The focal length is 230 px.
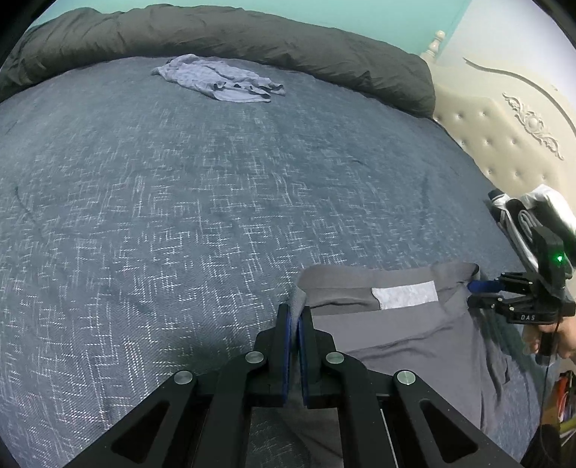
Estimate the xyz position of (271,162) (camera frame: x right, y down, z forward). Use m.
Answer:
(-0.018, -0.078, 0.244)

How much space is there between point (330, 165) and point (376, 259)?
14.0cm

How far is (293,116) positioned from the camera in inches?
13.99

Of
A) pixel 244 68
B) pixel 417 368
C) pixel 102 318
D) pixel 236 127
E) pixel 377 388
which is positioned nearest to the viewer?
pixel 377 388

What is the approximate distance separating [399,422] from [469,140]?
1106 millimetres

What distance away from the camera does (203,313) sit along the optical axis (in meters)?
0.13

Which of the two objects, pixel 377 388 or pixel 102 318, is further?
pixel 102 318

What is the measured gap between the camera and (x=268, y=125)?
302mm

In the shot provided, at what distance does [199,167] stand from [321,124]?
0.26m

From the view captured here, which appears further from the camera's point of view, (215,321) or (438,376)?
(438,376)

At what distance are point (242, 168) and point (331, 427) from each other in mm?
232

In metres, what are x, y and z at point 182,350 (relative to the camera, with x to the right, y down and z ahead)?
(-0.061, 0.065, 0.110)

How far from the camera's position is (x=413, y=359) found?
0.15 m

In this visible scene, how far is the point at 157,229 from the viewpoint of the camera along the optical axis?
0.15 m

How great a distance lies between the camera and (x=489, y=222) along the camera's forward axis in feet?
1.41

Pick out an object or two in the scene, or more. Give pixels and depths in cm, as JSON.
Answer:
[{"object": "bed", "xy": [179, 204], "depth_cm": 17.0}, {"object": "pale label", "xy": [405, 297], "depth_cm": 18.5}]

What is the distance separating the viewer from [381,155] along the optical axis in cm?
37.7

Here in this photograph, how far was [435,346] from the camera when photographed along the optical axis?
6.51 inches
